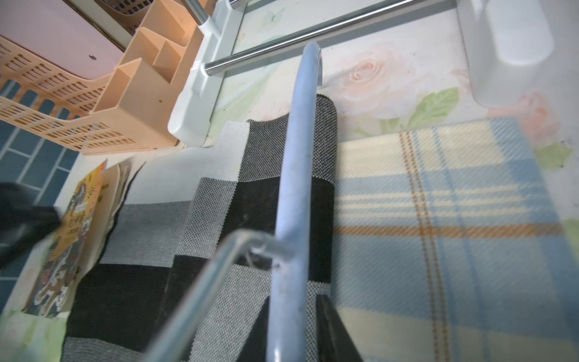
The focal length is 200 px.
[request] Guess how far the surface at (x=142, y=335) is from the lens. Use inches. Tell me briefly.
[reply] Relative to the camera, the surface at (x=142, y=335) sits at a depth of 8.4 in.
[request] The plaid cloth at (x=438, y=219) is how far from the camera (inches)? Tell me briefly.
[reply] Measured from the camera, the plaid cloth at (x=438, y=219) is 5.9 in away.
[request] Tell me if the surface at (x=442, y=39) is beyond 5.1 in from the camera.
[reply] yep
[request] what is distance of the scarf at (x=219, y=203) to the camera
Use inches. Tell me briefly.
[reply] The distance between the lens and the scarf at (x=219, y=203) is 9.0 in.
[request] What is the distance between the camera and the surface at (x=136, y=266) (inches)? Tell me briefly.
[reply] Relative to the camera, the surface at (x=136, y=266) sits at a depth of 9.7 in.
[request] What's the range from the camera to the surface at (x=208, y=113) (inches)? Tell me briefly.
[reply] Seen from the camera, the surface at (x=208, y=113) lies at a depth of 12.8 in.
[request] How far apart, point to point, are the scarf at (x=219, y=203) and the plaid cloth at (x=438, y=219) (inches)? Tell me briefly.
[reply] The scarf at (x=219, y=203) and the plaid cloth at (x=438, y=219) sit about 8.1 in from each other.
